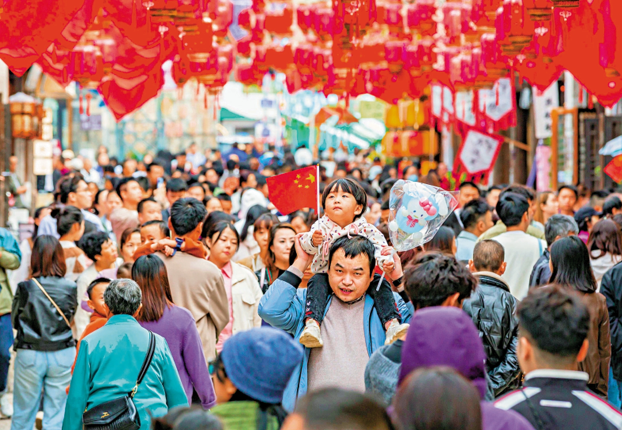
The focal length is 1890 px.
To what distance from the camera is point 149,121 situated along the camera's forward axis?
72.3 meters

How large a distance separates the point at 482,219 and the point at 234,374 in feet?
33.5

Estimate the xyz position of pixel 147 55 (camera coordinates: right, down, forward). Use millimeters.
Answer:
(-1955, -1900, 22542)

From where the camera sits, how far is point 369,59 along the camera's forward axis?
1264 inches

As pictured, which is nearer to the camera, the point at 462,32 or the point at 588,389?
the point at 588,389

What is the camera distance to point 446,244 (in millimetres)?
13114

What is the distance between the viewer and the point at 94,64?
24008mm

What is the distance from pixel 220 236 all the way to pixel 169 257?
93 cm

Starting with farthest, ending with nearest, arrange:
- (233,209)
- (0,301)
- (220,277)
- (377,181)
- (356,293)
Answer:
(377,181) → (233,209) → (0,301) → (220,277) → (356,293)

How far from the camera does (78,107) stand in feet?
230

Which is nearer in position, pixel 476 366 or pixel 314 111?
pixel 476 366

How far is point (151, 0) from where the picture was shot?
1792 centimetres

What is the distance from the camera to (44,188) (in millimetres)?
42041

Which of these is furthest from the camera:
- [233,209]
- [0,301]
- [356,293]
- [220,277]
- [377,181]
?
[377,181]

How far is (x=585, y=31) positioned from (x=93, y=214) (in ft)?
18.2

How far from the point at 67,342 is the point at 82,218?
12.1ft

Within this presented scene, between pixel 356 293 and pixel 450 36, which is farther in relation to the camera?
pixel 450 36

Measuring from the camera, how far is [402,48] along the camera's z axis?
32046mm

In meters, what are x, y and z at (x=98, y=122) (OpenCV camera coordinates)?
(-7.26, -3.15, 64.64)

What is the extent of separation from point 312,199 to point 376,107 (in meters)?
54.7

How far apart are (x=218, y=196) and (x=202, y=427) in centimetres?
1774

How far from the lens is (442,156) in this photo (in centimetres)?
5856

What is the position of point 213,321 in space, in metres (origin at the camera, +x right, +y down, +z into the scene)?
(-0.66, 0.72, 12.80)
